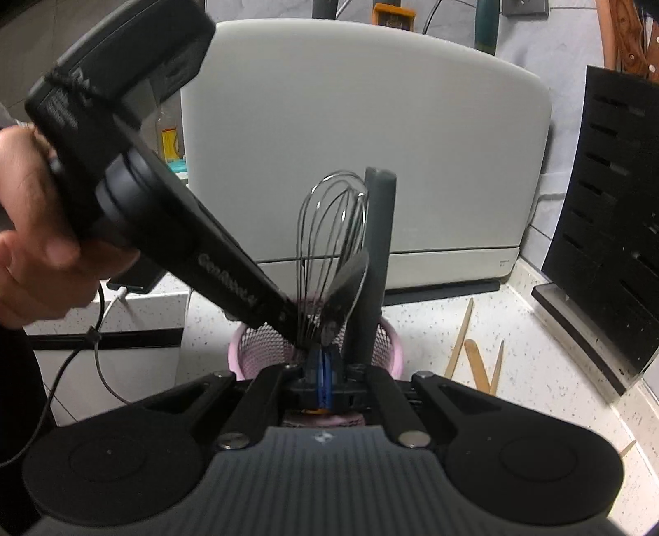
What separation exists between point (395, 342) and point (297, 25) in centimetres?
23.0

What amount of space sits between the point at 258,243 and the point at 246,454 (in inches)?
9.22

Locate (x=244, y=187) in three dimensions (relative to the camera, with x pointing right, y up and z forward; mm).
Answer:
(-66, 74, 238)

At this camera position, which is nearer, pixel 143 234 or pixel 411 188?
pixel 143 234

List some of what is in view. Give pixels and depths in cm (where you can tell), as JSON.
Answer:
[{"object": "large white appliance", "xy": [363, 144], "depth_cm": 23.7}, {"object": "grey spatula", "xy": [377, 256], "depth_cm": 14.2}, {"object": "cable", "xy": [99, 330]}, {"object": "dark metal spoon", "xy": [350, 280]}, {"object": "pink mesh holder", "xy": [264, 344]}, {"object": "wire whisk", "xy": [330, 248]}]

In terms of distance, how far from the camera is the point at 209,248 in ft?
0.316

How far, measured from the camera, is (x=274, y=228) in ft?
0.870

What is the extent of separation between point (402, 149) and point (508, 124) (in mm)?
126

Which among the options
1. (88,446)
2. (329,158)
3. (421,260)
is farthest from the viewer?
(421,260)

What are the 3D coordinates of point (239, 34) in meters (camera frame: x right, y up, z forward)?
(-0.063, 0.179, 0.168)

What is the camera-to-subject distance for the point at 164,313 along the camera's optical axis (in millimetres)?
348

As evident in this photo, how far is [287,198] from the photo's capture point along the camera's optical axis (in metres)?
0.252

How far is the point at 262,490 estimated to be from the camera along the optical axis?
4.1 centimetres

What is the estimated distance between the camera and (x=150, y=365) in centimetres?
37.6

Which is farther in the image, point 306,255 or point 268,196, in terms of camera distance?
point 306,255

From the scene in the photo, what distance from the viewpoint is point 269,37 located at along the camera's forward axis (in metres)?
0.174

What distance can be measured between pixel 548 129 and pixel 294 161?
288mm

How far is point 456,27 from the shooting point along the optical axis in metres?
0.294
